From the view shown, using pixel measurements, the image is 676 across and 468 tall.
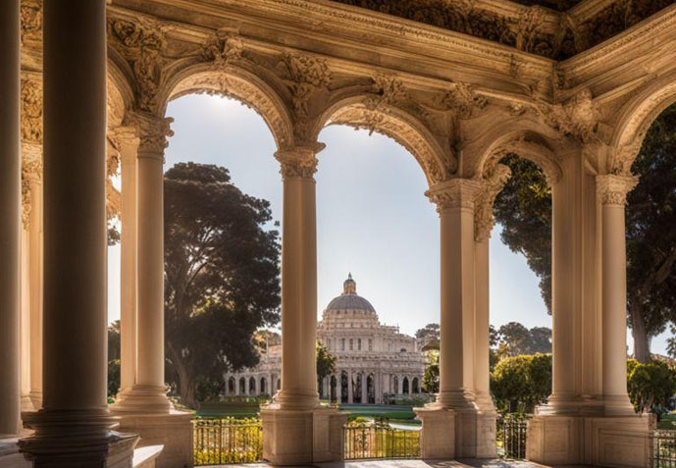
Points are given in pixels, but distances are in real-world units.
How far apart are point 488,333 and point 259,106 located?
1107 centimetres

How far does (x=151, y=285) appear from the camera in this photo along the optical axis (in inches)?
834

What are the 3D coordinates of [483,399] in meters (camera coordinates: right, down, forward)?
(4.82, 5.50, 27.29)

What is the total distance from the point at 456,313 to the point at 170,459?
32.4 ft

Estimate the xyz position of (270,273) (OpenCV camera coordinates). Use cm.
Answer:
(-477, 277, 5878)

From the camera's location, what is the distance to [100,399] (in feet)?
33.6

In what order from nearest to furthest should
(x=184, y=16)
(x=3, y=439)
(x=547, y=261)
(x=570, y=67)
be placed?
(x=3, y=439) → (x=184, y=16) → (x=570, y=67) → (x=547, y=261)

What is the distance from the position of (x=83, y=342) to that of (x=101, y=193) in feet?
6.12

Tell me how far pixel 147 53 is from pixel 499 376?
92.3 ft

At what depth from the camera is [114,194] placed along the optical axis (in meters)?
33.8

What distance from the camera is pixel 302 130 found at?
23.8 meters

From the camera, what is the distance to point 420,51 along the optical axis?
81.2 ft

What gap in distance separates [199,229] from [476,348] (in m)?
34.2

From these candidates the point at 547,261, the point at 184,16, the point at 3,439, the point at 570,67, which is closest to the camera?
the point at 3,439

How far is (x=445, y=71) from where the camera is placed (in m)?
25.3

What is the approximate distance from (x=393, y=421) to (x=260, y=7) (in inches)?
1735

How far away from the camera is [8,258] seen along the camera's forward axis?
10.2m

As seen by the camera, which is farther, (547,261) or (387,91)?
(547,261)

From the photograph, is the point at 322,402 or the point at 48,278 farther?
the point at 322,402

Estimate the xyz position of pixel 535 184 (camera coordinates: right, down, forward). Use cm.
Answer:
(838, -208, 3478)

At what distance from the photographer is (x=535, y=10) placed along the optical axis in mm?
25328

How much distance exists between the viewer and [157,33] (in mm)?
21404
